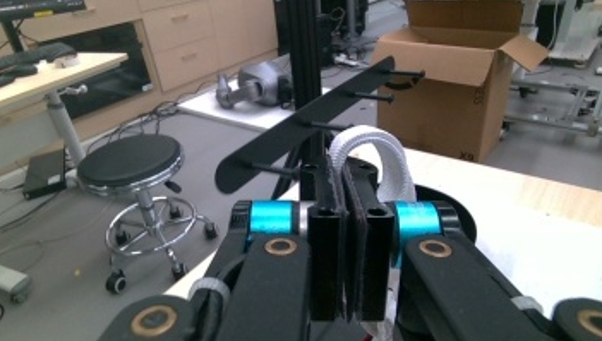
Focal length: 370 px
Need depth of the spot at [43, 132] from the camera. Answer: 1.57 m
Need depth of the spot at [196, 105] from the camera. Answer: 2.60 m
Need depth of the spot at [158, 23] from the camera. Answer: 2.51 m
